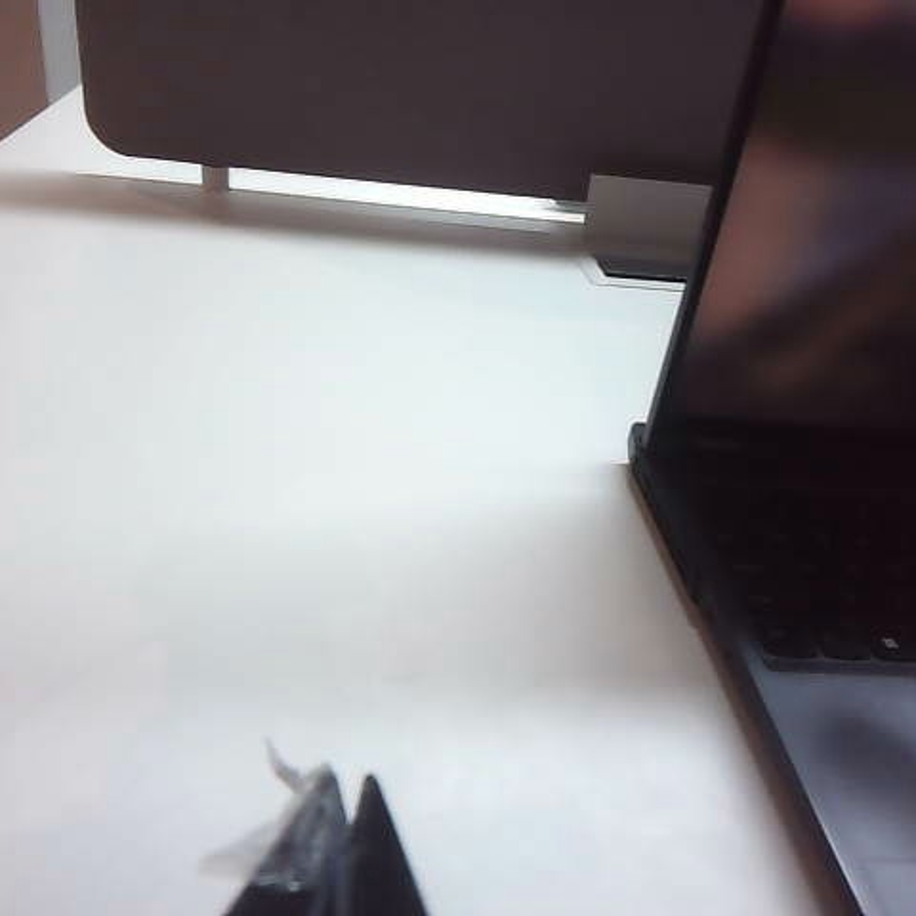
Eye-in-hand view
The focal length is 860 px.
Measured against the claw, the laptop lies right.
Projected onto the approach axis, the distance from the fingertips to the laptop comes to 0.297 metres.
